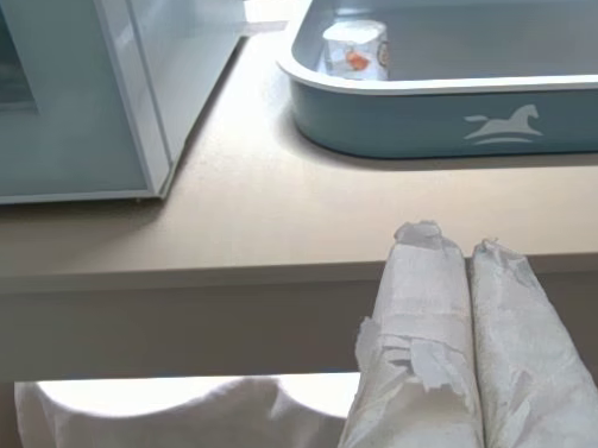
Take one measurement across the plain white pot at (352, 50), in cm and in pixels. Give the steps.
Real span ≈ 5.1 cm
Edge pixels: (323, 50), (386, 50)
Apparent span = 386 - 323 = 63 px
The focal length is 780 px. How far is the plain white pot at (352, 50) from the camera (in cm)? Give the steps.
Distance from the camera = focal length · real span / apparent span = 780 · 5.1 / 63 = 63.1 cm
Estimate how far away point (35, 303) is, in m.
0.518
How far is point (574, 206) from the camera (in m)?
0.528
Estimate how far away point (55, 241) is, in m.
0.530
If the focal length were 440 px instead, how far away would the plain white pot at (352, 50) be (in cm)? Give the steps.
Distance from the camera = focal length · real span / apparent span = 440 · 5.1 / 63 = 35.6 cm
